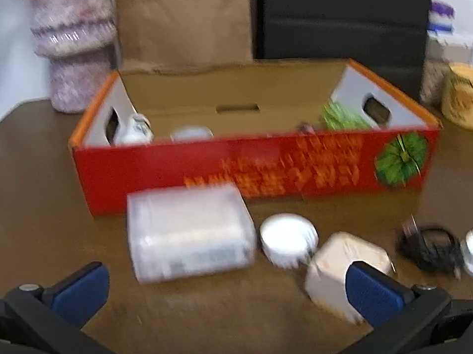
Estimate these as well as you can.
[request] Given that the frosted plastic case at pixel <181, 231> won't move, must the red cardboard box at pixel <253, 105> go left or right to reach it?
[reply] left
[request] To reach the frosted plastic case at pixel <181, 231>, which vertical direction in the picture must the red cardboard box at pixel <253, 105> travel?
[reply] down
[request] If the red cardboard box at pixel <253, 105> stays put, does the frosted plastic case at pixel <181, 231> need a nudge closer to the camera or farther from the camera to meet it?
[reply] farther
[request] With fingers that open to 2 in, is the frosted plastic case at pixel <181, 231> narrow enough for the gripper to close around it?
[reply] no
